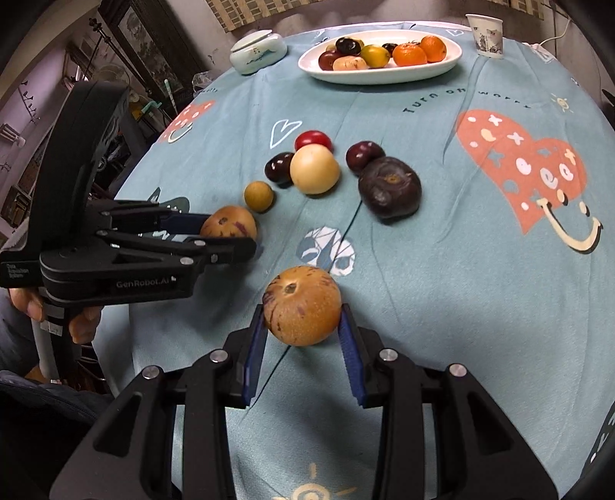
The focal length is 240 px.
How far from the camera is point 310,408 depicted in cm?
11.7

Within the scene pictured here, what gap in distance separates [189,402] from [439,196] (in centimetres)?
17.9

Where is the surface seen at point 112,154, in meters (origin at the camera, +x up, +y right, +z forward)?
(1.499, -2.965, 2.495)

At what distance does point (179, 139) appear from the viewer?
364mm

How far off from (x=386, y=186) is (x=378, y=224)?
0.027m

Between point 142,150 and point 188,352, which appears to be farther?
point 142,150

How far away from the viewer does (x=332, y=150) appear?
0.198 metres

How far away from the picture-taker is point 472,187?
5.42 inches

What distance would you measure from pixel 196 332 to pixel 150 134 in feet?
10.747

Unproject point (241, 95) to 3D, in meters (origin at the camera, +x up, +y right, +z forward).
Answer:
(0.287, -0.117, 0.354)

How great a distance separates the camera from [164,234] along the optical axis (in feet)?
0.779

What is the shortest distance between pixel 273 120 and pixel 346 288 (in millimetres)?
232

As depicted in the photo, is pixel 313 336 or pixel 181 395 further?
pixel 313 336

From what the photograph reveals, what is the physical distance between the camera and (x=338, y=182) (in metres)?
0.183

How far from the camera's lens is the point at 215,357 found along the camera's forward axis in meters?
0.073

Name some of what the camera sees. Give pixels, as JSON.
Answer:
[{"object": "paper cup", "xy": [486, 29]}]

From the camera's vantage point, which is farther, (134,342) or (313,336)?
(134,342)

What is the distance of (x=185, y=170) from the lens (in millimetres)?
293
